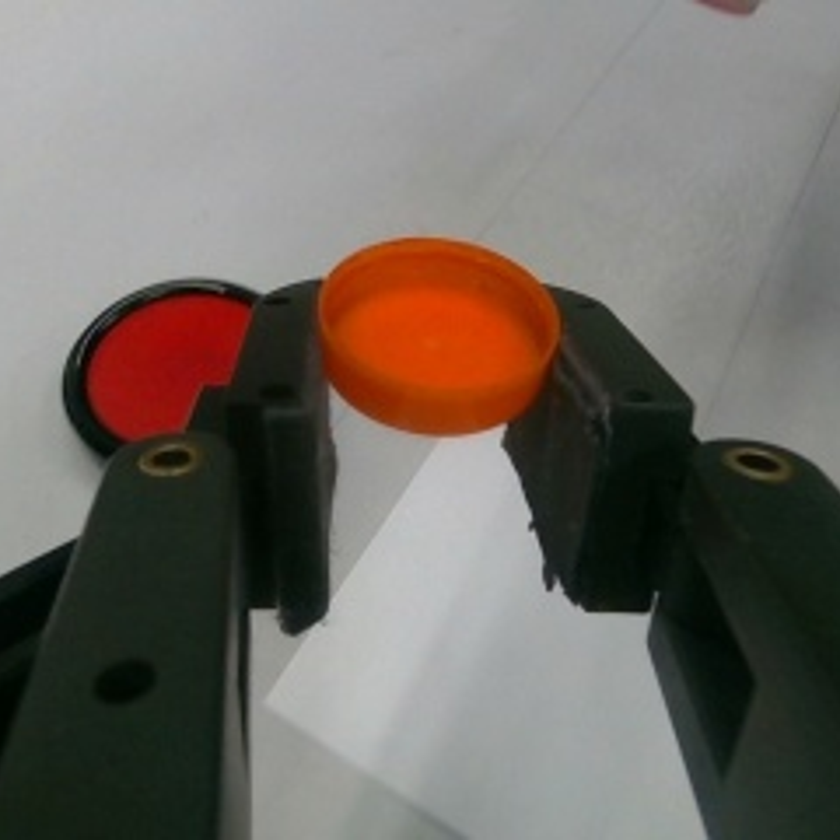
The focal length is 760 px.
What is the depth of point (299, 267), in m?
0.256
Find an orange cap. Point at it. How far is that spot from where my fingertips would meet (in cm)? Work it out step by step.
Where the fingertips would meet: pixel (404, 387), depth ~ 10.8 cm
Orange cap: pixel (435, 334), depth ~ 8.1 cm
Forward = object depth - fingertip depth = 8.1 - 10.8 = -2.7 cm
Right of the fingertips ~ 0.2 cm
Down from the fingertips ~ -0.5 cm
Distance = sqrt(forward**2 + right**2 + down**2) = sqrt((-2.7)**2 + 0.2**2 + (-0.5)**2) = 2.8 cm
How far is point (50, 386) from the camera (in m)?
0.224
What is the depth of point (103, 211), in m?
0.267
